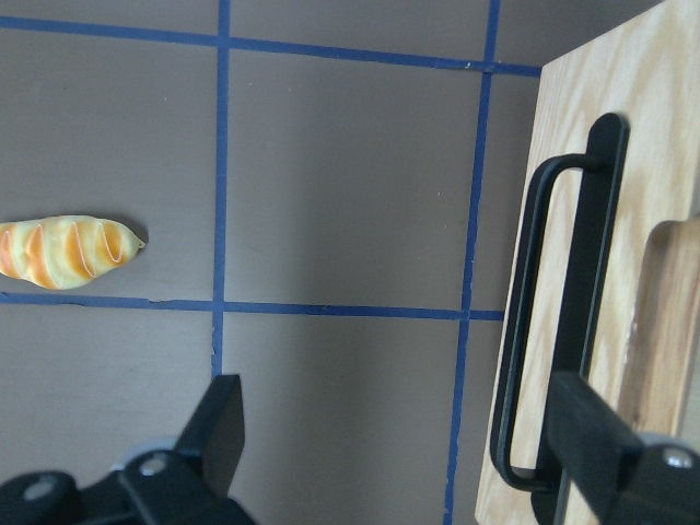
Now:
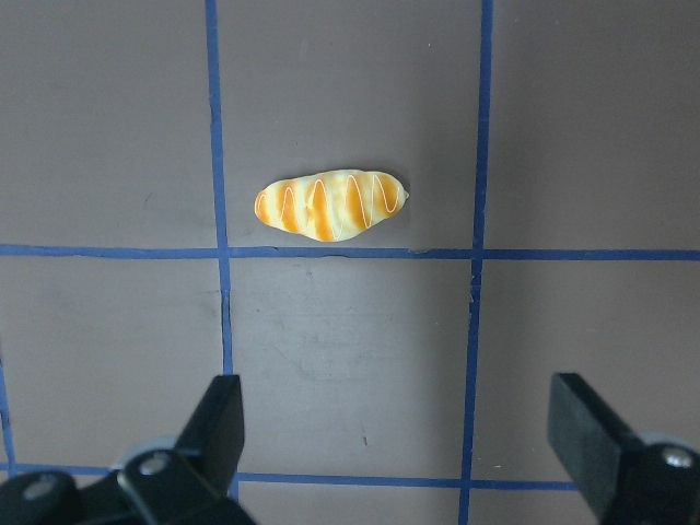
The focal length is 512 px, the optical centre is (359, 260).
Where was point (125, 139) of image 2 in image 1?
out of view
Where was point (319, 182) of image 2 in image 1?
[39, 227]
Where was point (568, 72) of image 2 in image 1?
[301, 136]
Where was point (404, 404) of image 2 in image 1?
hidden
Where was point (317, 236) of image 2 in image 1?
[39, 283]
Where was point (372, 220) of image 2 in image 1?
[96, 269]
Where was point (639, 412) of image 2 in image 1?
[382, 465]
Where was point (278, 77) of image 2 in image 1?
[8, 118]
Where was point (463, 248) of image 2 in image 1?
[203, 300]
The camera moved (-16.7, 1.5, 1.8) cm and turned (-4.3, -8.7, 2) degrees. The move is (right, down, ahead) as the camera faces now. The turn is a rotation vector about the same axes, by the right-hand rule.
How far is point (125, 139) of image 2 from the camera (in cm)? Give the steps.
In image 1: out of view, so can't triangulate
Depth ≈ 47.5 cm
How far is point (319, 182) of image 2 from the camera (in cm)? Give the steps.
In image 1: (39, 227)
Lens distortion: small
Without the rotation = (39, 227) rotated by (4.3, 8.7, -2) degrees = (135, 201)
Disparity in x = 135 − 319 = -184 px
Pixels from centre = 135 − 359 = -224 px
Depth = (focal length × move right − pixels from centre × move ahead) / disparity = (512 × (-16.7) − (-224) × 1.8) / (-184) = (-8550.4 − (-403.2)) / (-184) = -8147.2 / (-184) = 44.3 cm
